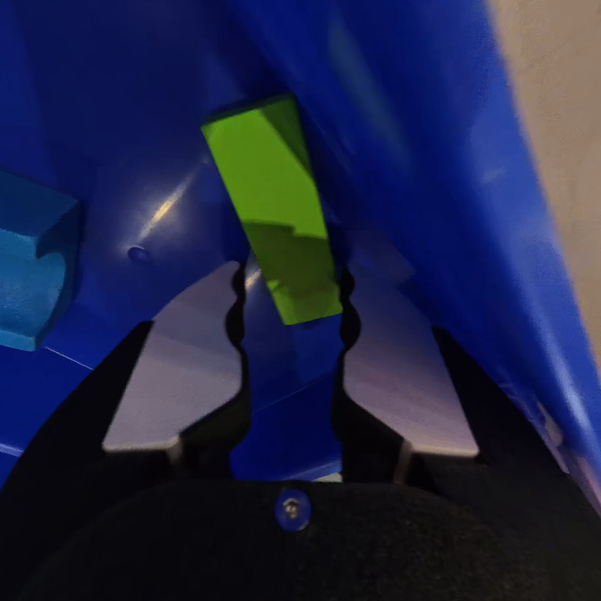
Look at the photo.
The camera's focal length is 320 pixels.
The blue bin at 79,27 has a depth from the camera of 9 cm.
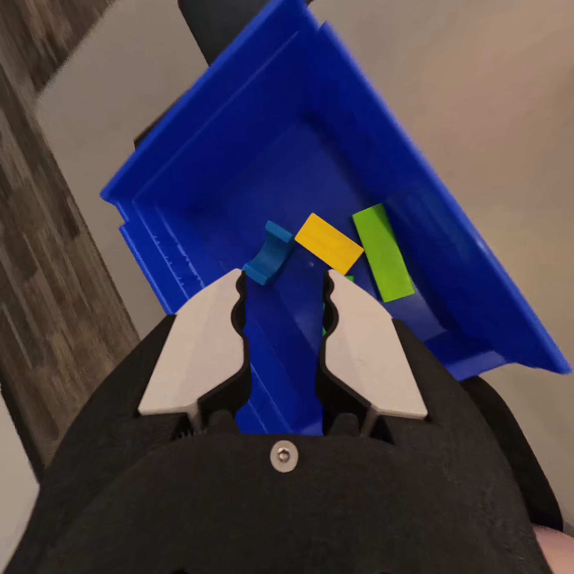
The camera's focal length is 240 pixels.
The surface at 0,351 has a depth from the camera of 175 cm.
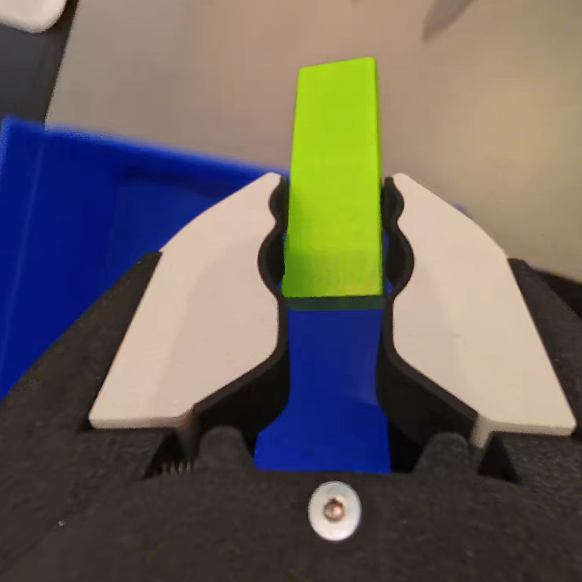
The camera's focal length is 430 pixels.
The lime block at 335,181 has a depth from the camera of 13 cm.
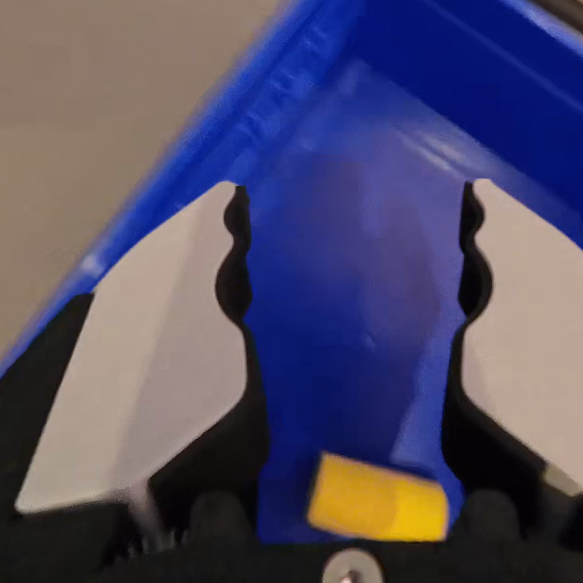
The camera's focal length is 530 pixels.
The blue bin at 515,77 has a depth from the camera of 22 cm.
